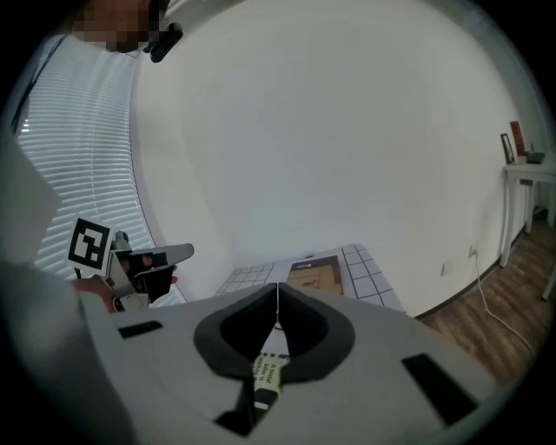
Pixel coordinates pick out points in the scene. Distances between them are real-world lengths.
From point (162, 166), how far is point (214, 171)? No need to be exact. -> 9 in
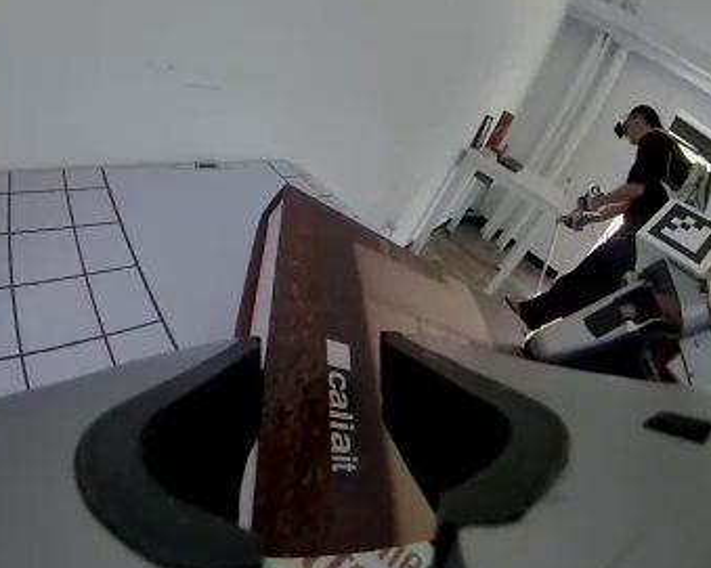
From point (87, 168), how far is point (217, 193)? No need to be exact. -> 7 in
